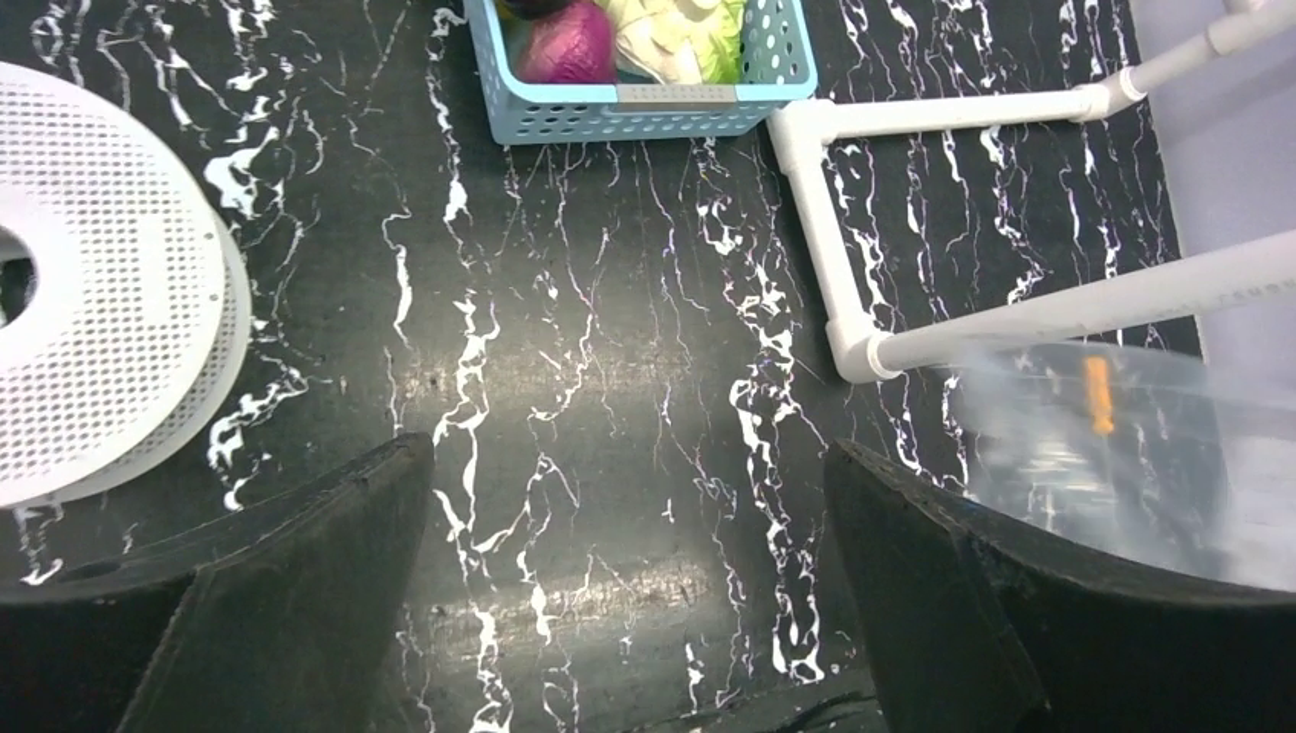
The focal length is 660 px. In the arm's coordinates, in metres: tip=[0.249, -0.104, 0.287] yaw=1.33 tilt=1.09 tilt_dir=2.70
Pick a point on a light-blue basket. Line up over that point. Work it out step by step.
Light-blue basket: pixel (541, 113)
Spot straight below the gripper: (471, 476)
Error right in the image ≈ 0.024 m
Error up in the image ≈ 0.213 m
Image right, in the arm's axes = (cos(yaw), sin(yaw)) = (cos(1.33), sin(1.33)) = (0.238, 0.971)
Image up, in the arm's axes = (-sin(yaw), cos(yaw)) = (-0.971, 0.238)
Move = error right × image right + error up × image up = 0.024 × (0.238, 0.971) + 0.213 × (-0.971, 0.238) = (-0.201, 0.074) m
Goal = tip + move = (0.249, -0.104) + (-0.201, 0.074) = (0.048, -0.030) m
Distance to move = √((-0.201)² + 0.074²) = 0.214 m
Lined up already (within 0.02 m)? 0.214 ≥ 0.02, so no
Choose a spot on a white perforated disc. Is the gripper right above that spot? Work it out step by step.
White perforated disc: pixel (97, 377)
Spot straight below the gripper: (471, 476)
Error right in the image ≈ -0.173 m
Error up in the image ≈ 0.040 m
Image right, in the arm's axes = (cos(yaw), sin(yaw)) = (cos(1.33), sin(1.33)) = (0.238, 0.971)
Image up, in the arm's axes = (-sin(yaw), cos(yaw)) = (-0.971, 0.238)
Move = error right × image right + error up × image up = -0.173 × (0.238, 0.971) + 0.040 × (-0.971, 0.238) = (-0.080, -0.158) m
Goal = tip + move = (0.249, -0.104) + (-0.080, -0.158) = (0.169, -0.262) m
Distance to move = √((-0.080)² + (-0.158)²) = 0.177 m
Lined up (within 0.02 m)? 0.177 ≥ 0.02, so no
